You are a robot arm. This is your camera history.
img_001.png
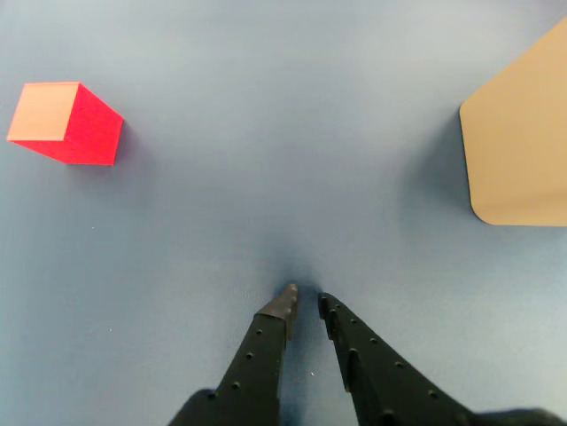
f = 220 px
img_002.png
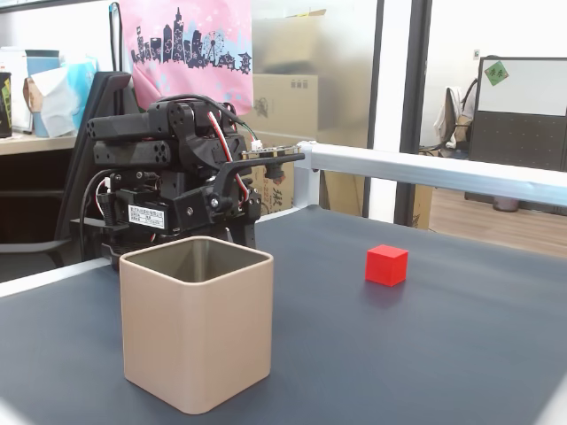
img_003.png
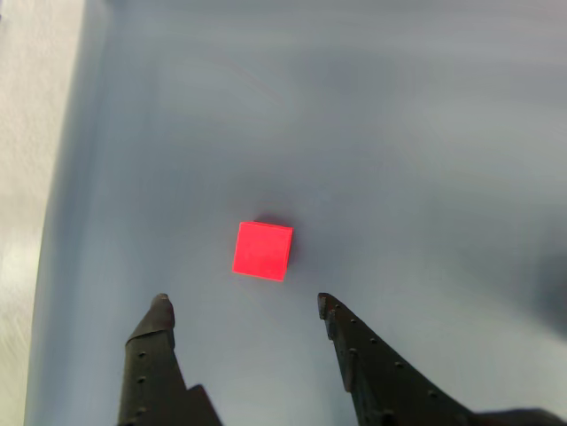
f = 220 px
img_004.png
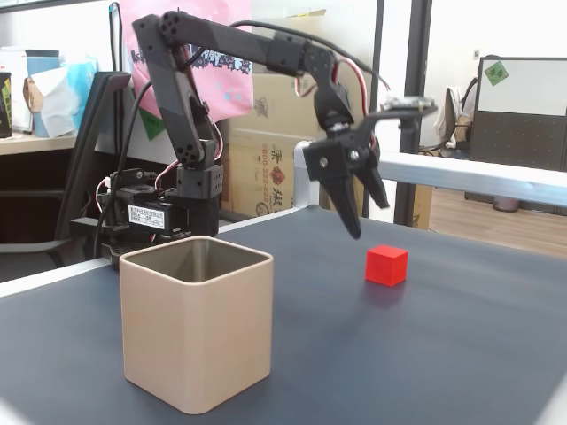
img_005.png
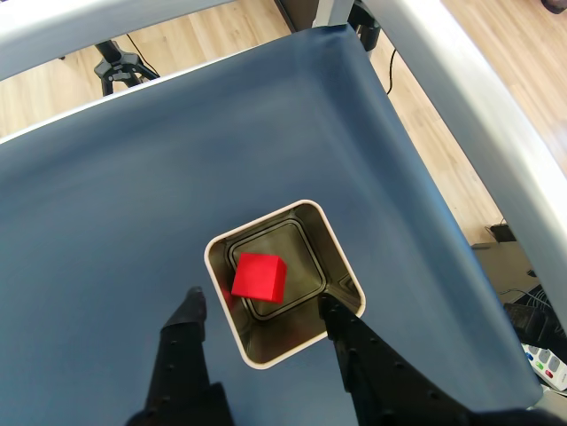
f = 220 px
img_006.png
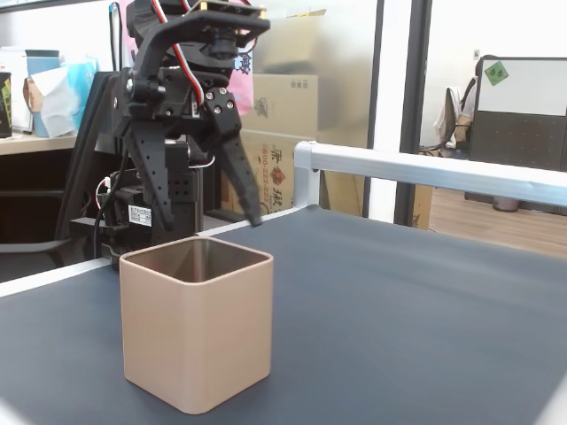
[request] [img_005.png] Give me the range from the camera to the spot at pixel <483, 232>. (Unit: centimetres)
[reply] Its depth is about 104.9 centimeters.
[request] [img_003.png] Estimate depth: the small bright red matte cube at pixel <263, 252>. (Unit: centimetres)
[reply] Roughly 15.0 centimeters from the viewpoint.
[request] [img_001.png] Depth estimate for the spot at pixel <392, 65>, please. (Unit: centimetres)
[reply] It's 14.7 centimeters away.
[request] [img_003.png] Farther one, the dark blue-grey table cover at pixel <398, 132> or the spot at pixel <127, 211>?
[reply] The spot at pixel <127, 211> is more distant.
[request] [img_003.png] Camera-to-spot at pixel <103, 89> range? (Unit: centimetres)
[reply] Approximately 20.3 centimeters.
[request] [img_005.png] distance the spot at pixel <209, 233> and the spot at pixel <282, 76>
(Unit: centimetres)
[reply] Around 20.2 centimeters, point to point.
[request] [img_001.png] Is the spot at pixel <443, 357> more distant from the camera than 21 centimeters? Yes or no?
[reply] No.
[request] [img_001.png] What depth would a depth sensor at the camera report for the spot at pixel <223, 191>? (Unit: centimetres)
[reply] The camera is 13.7 centimeters from the spot at pixel <223, 191>.
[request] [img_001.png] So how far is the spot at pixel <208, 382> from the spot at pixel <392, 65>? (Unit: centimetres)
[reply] Estimated: 22.9 centimeters.
